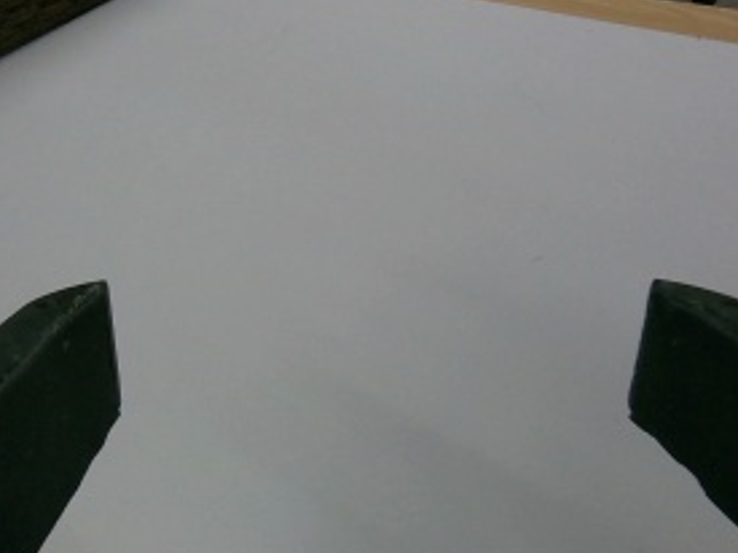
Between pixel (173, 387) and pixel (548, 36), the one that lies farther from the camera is pixel (548, 36).
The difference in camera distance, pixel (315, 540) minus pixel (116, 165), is -135 mm.
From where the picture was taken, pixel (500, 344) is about 222 mm away.
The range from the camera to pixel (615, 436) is 196 mm.
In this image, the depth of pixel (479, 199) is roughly 278 mm.
